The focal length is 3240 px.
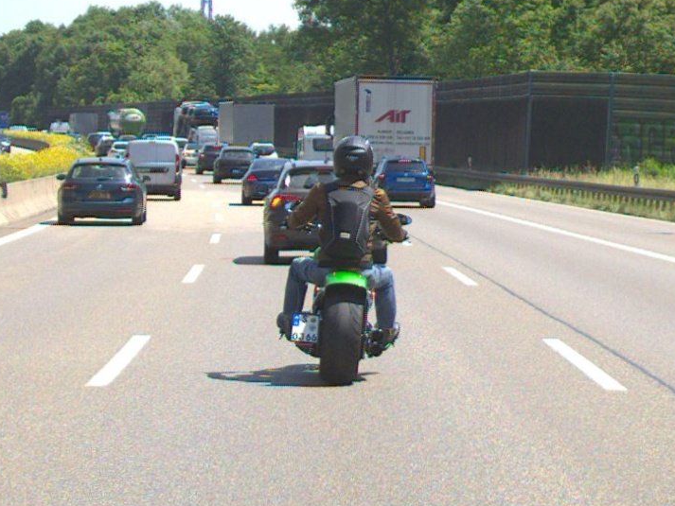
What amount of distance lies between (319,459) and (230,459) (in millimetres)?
447

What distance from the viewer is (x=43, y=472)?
51.1 feet

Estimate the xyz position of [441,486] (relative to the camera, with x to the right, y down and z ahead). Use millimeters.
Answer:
(483, 1076, 15068)

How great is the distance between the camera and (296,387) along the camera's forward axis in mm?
21228

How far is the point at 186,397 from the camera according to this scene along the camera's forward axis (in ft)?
67.2

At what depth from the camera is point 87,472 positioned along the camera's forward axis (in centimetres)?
1558

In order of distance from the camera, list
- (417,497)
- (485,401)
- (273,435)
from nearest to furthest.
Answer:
1. (417,497)
2. (273,435)
3. (485,401)

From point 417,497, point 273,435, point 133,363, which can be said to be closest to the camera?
point 417,497

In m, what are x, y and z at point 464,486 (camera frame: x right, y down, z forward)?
(0.59, 1.08, 15.15)

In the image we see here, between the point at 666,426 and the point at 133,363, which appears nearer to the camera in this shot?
the point at 666,426

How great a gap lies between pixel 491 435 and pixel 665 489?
2.82 meters

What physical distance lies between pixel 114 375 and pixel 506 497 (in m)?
8.20

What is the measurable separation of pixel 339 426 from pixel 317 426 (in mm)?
128

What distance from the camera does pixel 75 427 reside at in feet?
59.3

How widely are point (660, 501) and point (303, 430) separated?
157 inches

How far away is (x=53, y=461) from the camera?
16.2m

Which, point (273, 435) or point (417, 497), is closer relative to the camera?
point (417, 497)

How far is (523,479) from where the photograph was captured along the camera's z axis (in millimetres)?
15442

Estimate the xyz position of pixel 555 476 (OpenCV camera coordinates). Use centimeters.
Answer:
(106, 108, 1574)

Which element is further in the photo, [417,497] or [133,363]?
[133,363]

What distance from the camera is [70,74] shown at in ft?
224

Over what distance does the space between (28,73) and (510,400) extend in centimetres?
4835

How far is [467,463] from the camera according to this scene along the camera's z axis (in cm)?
1616
